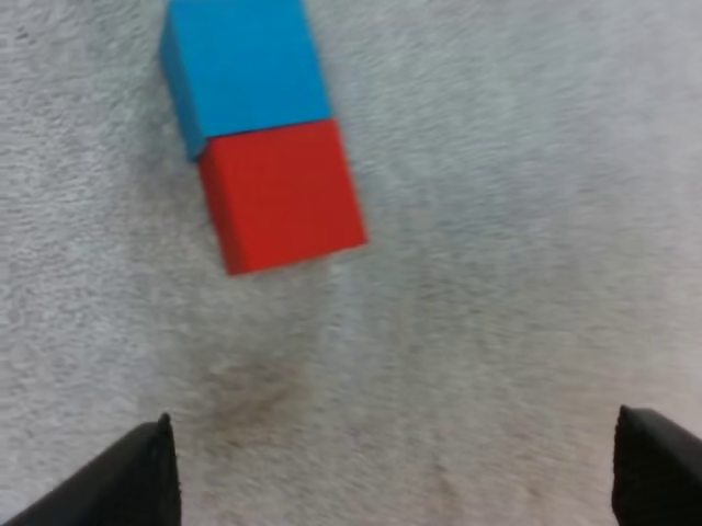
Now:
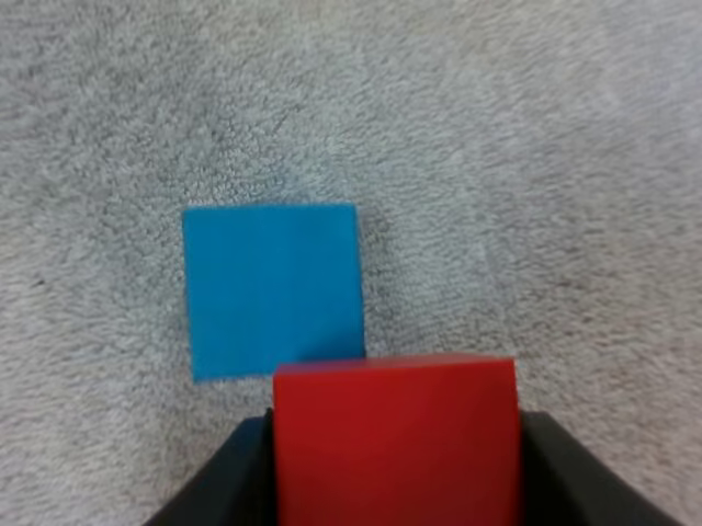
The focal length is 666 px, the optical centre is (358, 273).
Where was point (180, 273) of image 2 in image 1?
[148, 43]
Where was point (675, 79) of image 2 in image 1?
out of view
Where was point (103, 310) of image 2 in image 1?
[80, 66]
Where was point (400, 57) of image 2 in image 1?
out of view
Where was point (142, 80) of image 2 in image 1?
out of view
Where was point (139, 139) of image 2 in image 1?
out of view
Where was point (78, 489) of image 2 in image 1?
[57, 214]
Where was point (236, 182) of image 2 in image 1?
out of view
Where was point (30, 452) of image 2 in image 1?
[14, 179]
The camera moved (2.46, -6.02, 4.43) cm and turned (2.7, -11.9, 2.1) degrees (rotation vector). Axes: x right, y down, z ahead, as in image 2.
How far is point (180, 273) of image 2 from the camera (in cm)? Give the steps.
In image 1: (148, 43)
Lens distortion: small
Without the rotation = (148, 43) rotated by (-2.7, 11.9, -2.1) degrees = (287, 91)
Disparity in y = 91 - 273 = -182 px
Pixels from centre = 91 - 273 = -182 px
Depth = (focal length · move down - pixels from centre · move ahead) / disparity = (666 · (-6.02) - (-182) · 4.43) / (-182) = (-4009.32 - (-806.26)) / (-182) = -3203.06 / (-182) = 17.6 cm
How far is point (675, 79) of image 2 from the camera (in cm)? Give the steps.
In image 1: out of view, so can't triangulate
Depth ≈ 20.3 cm
